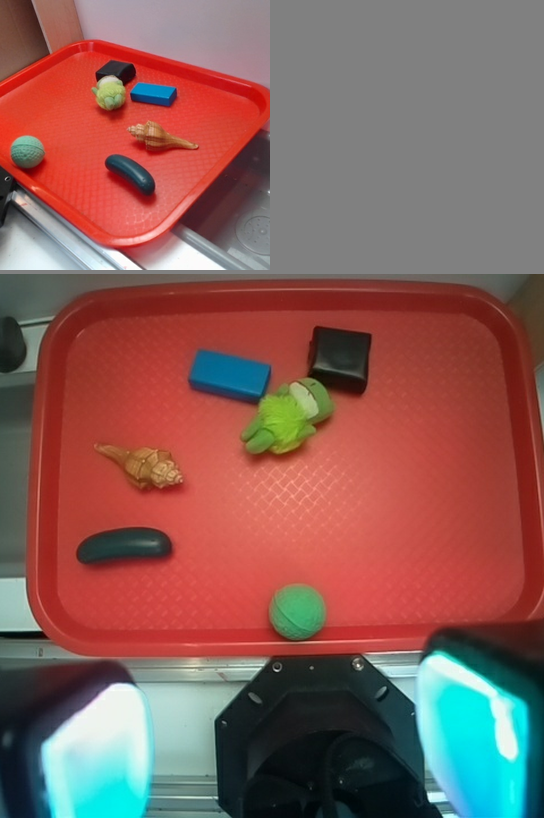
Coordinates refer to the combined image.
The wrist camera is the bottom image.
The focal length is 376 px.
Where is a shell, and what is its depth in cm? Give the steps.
Location: (143, 464)
Edge pixels: (136, 487), (140, 448)
Size in the image = sqrt((140 - 136)^2 + (487 - 448)^2) = 39 px
Actual size: about 2.9 cm
Distance from the camera = focal length * actual size / size in the image = 376 * 2.9 / 39 = 28.0 cm
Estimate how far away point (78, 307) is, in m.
0.299
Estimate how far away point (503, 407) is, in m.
0.309
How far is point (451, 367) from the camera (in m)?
0.311
